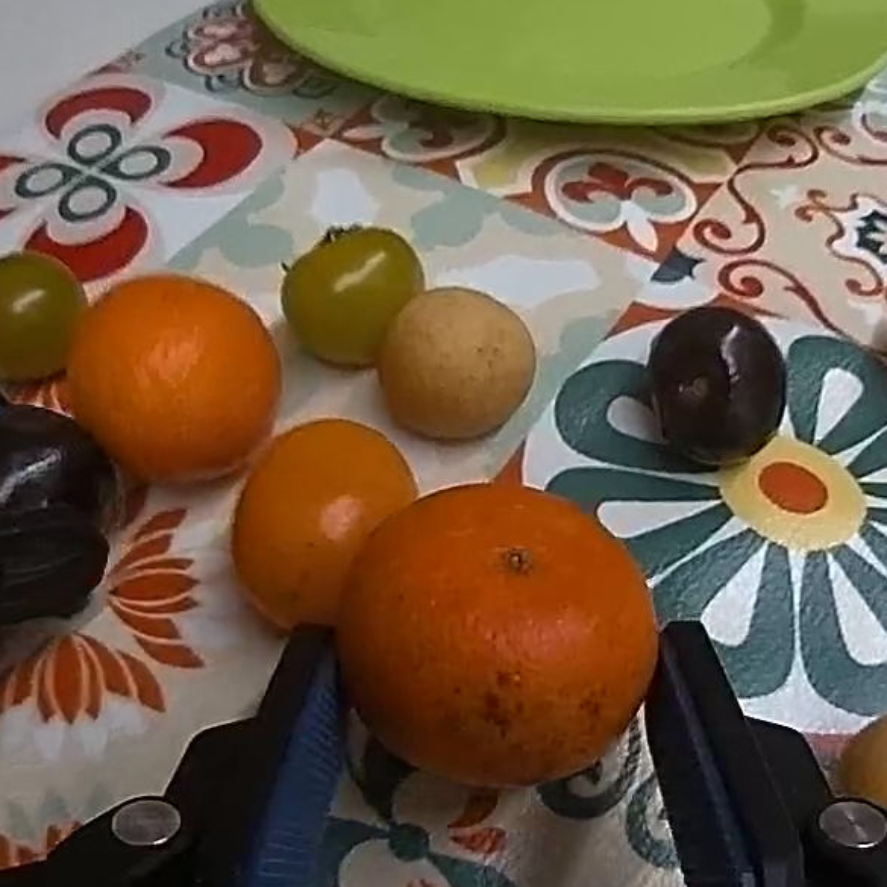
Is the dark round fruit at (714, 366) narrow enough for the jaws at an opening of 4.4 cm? yes
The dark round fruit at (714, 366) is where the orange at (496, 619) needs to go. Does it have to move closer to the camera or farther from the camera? farther
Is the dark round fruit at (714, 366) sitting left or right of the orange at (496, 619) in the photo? right
